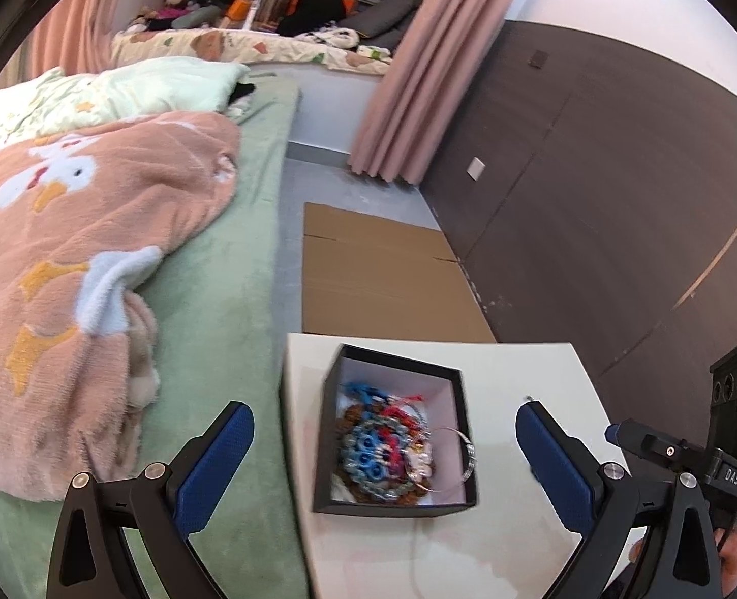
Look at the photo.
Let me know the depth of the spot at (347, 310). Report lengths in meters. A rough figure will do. Estimated at 0.96 meters.
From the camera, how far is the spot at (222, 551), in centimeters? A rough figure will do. That's 14 centimeters.
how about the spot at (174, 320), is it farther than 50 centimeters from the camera No.
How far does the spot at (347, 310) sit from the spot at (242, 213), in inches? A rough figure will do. I get 23 inches.
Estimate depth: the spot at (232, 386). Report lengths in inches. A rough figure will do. 9 inches.
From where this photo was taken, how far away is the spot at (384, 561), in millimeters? Depth: 172 millimeters.
